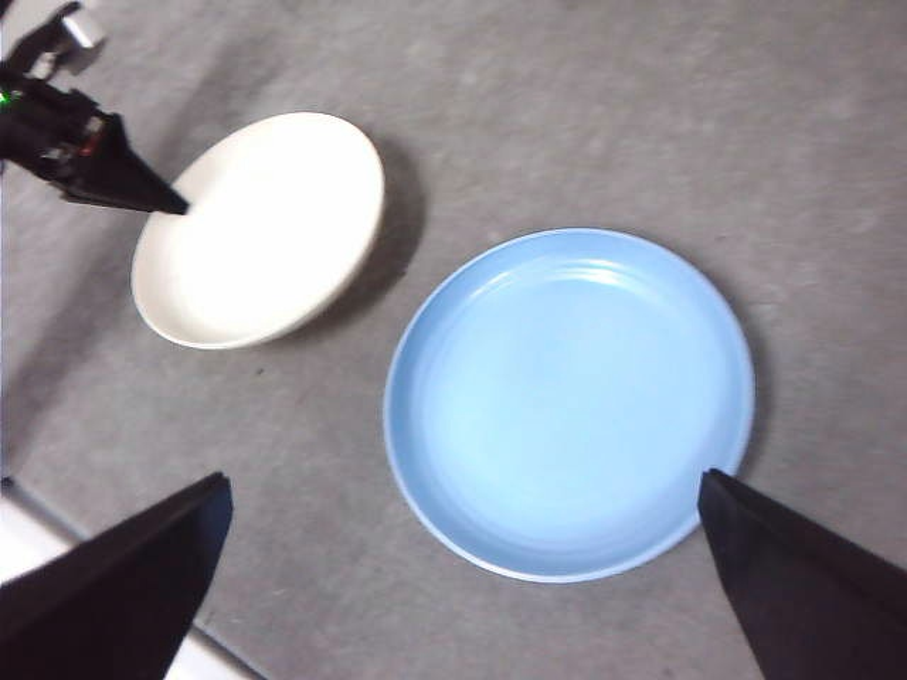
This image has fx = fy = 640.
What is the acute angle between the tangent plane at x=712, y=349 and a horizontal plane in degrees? 36°
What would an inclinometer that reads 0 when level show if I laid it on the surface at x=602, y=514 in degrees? 14°
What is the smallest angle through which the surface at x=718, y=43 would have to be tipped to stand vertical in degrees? 90°
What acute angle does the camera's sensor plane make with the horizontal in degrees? 30°
